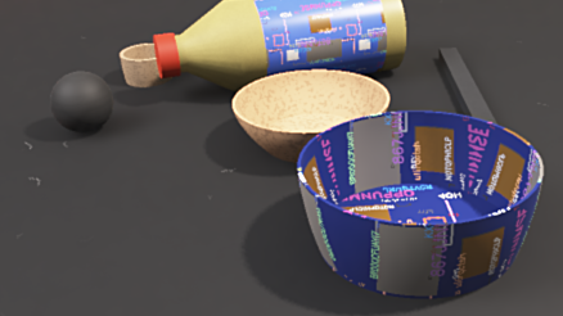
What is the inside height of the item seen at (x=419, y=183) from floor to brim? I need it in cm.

4.0 cm.

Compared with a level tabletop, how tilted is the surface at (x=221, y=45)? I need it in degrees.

70 deg.

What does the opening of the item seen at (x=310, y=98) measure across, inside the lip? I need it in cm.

9.3 cm.

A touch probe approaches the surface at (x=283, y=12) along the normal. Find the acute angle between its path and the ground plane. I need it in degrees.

54 deg.

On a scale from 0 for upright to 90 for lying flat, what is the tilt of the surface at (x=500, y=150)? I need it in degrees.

8 deg.

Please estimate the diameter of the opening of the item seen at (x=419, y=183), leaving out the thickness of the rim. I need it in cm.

11.2 cm.

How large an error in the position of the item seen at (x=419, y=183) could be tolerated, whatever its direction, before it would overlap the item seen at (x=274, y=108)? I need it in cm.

2.2 cm.

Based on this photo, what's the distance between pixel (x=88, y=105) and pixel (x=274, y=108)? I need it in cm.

11.8 cm.

